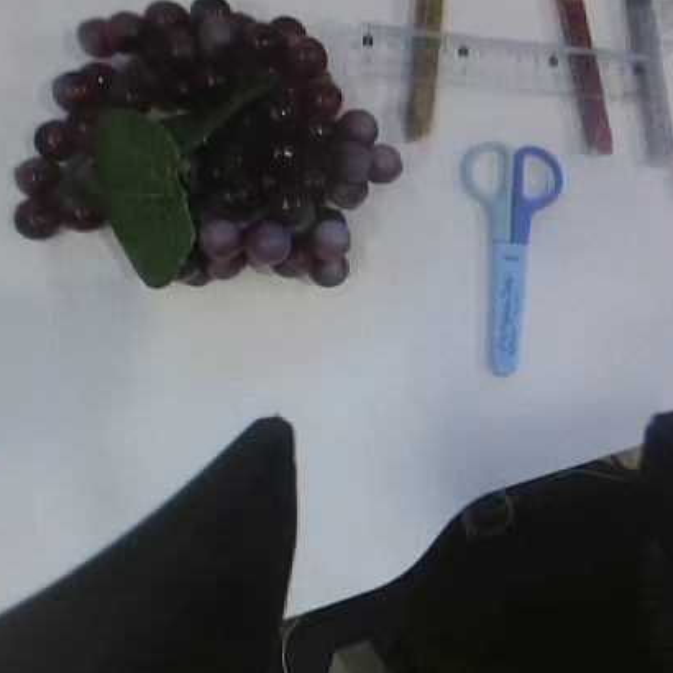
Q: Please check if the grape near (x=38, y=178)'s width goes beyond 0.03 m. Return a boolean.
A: false
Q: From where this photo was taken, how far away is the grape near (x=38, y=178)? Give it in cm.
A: 35.3 cm
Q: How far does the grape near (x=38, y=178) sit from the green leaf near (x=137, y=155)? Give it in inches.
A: 2.5 in
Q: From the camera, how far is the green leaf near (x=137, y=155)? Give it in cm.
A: 32.3 cm
